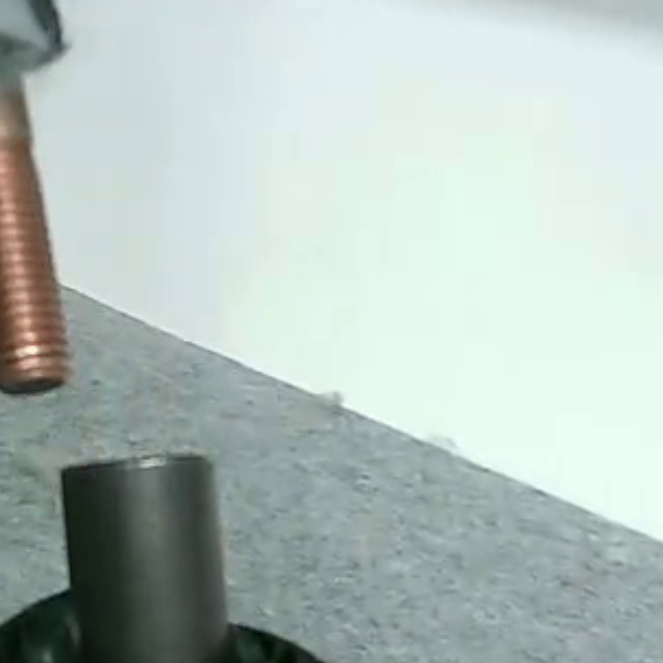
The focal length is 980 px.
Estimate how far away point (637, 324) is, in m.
0.431
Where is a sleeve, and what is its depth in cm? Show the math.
Location: (143, 565)
Opposite edges: (80, 622), (226, 606)
Size in the image = √((226 - 80)² + (622 - 606)²) = 147 px
Real size ≈ 1.9 cm
Distance = focal length · real size / size in the image = 980 · 1.9 / 147 = 12.7 cm
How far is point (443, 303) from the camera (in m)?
0.476
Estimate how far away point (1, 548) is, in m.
0.365
